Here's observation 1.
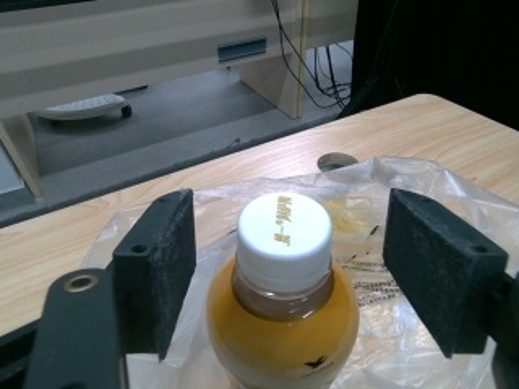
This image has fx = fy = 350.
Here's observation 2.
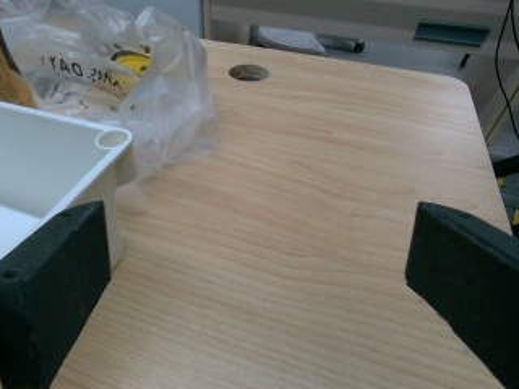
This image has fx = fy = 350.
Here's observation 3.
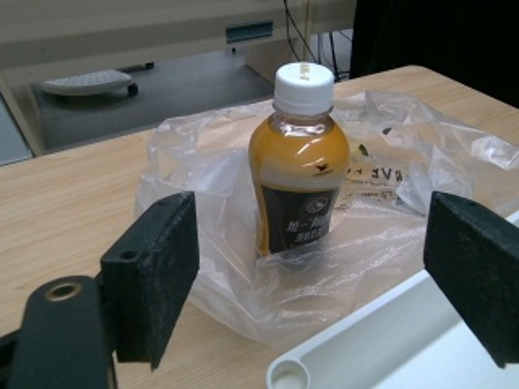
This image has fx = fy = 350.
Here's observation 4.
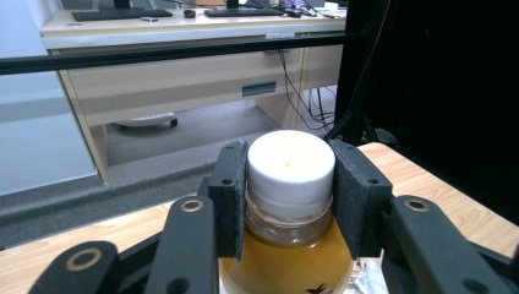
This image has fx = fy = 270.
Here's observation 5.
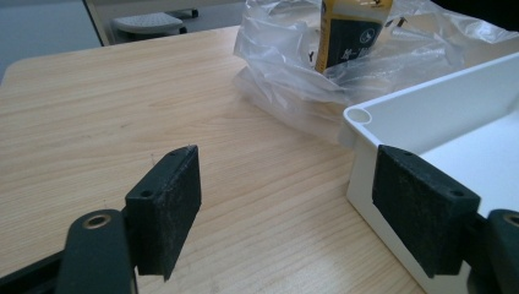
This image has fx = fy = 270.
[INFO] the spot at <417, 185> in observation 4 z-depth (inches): 20
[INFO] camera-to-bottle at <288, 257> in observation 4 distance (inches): 3
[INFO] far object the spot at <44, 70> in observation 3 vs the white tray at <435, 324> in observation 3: spot at <44, 70> in observation 3
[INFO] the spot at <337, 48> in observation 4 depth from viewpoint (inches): 64
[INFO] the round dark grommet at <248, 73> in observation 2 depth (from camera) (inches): 17
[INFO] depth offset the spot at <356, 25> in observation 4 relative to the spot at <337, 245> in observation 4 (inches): 47
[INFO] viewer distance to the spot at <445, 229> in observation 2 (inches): 3
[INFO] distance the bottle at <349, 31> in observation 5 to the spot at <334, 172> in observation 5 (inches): 5
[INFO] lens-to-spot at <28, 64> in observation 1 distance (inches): 43
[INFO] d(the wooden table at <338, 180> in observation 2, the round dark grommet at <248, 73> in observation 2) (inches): 8
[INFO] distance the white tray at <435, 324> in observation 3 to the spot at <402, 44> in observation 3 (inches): 56
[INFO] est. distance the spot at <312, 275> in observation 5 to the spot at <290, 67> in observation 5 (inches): 6
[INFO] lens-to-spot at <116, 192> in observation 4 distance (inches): 53
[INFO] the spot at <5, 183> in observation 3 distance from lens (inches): 15
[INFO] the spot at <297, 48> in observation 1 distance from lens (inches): 59
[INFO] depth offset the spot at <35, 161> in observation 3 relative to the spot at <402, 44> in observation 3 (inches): -39
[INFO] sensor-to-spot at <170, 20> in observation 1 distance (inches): 48
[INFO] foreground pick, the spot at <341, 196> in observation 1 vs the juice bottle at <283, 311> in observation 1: juice bottle at <283, 311> in observation 1
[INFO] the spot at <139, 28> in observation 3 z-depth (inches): 50
